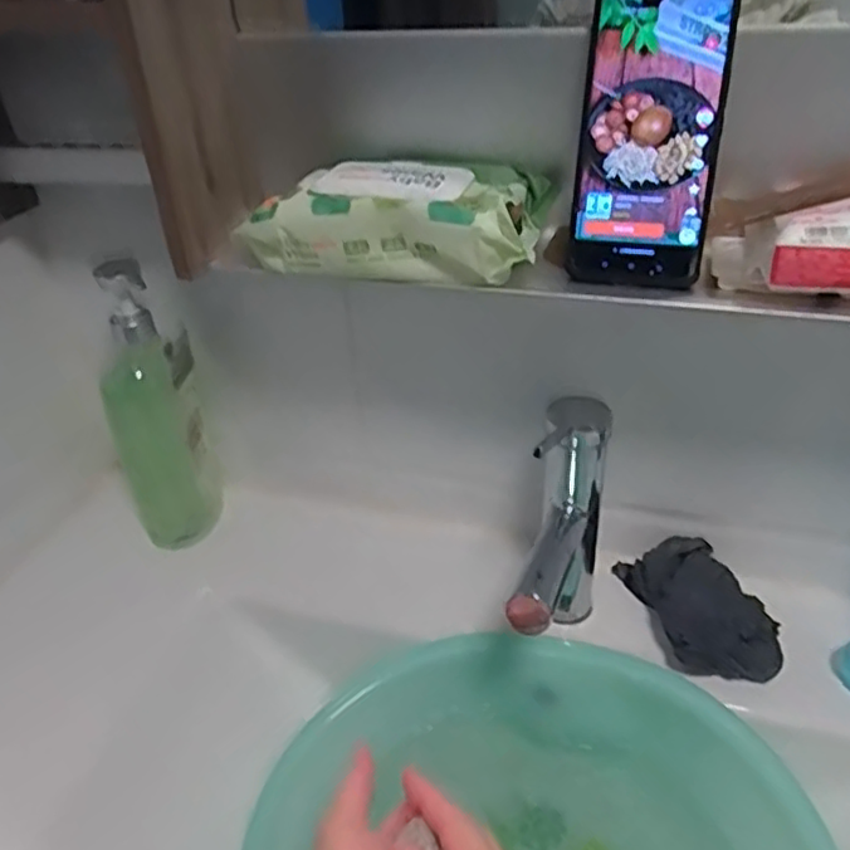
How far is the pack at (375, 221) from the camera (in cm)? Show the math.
Endpoints: (237, 229), (540, 238)
Actual size: about 20.0 cm
Size in the image = sqrt((540 - 237)^2 + (238 - 229)^2) = 303 px
Focal length: about 760 px
Depth = focal length * actual size / size in the image = 760 * 20.0 / 303 = 50.2 cm
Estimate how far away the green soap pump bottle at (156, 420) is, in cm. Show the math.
Endpoints: (121, 258), (185, 546)
Actual size: about 27.1 cm
Size in the image = sqrt((185 - 121)^2 + (546 - 258)^2) = 295 px
Depth = focal length * actual size / size in the image = 760 * 27.1 / 295 = 69.8 cm
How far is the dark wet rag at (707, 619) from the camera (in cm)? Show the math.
Endpoints: (660, 542), (763, 683)
Actual size: about 14.1 cm
Size in the image = sqrt((763 - 660)^2 + (683 - 542)^2) = 175 px
Depth = focal length * actual size / size in the image = 760 * 14.1 / 175 = 61.2 cm
